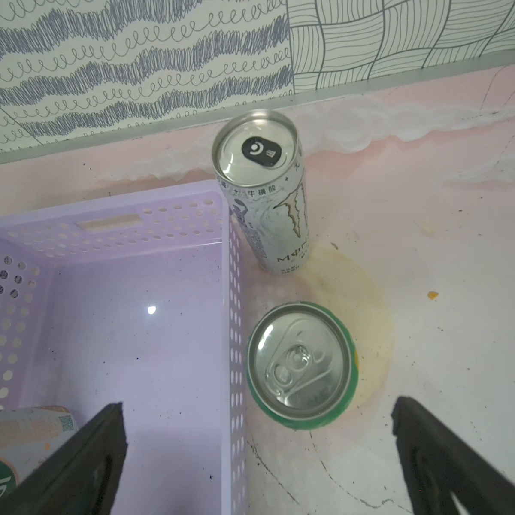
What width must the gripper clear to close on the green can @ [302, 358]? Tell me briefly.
Best guess: 0.058 m.

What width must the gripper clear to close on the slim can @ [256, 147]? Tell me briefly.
Best guess: 0.048 m.

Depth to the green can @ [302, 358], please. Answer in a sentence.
It's 0.153 m away.

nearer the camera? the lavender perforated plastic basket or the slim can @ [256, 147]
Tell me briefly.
Should be the slim can.

